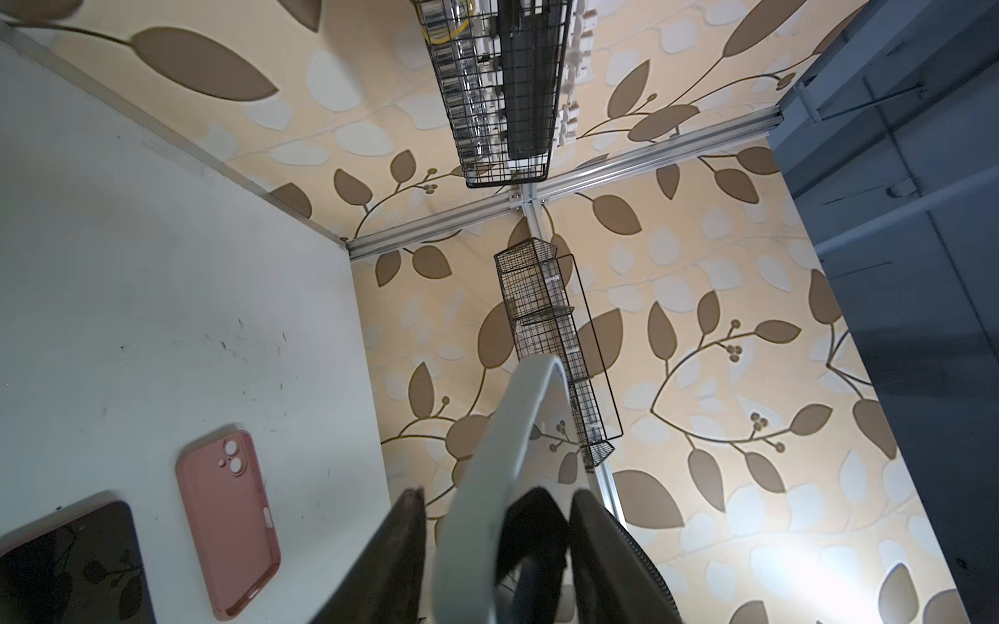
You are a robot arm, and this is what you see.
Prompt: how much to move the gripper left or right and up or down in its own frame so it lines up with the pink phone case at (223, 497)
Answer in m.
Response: left: 0.273 metres / down: 0.223 metres

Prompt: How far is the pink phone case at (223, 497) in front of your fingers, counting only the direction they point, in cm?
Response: about 16.9 centimetres

